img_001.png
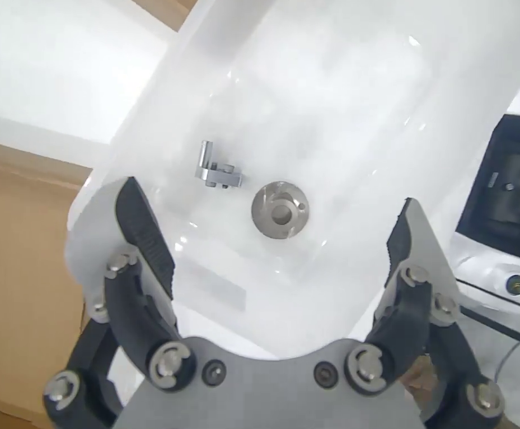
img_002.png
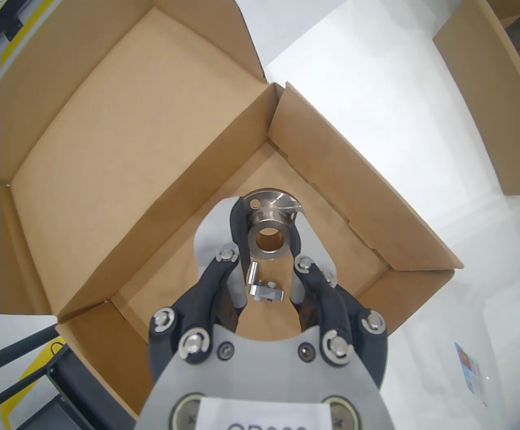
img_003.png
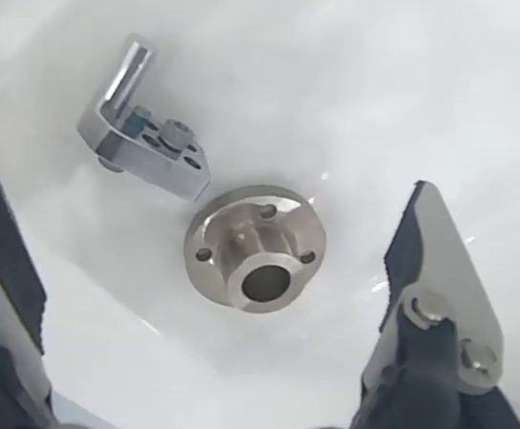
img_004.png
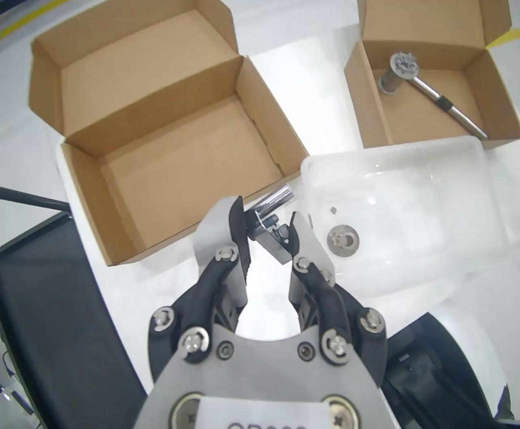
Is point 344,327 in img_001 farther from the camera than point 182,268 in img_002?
Yes
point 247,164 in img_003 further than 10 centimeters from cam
Yes
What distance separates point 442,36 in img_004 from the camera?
32.7 centimeters
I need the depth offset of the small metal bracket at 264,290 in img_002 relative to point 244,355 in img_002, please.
14.7 centimeters
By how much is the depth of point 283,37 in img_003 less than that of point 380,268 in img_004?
19.5 centimeters
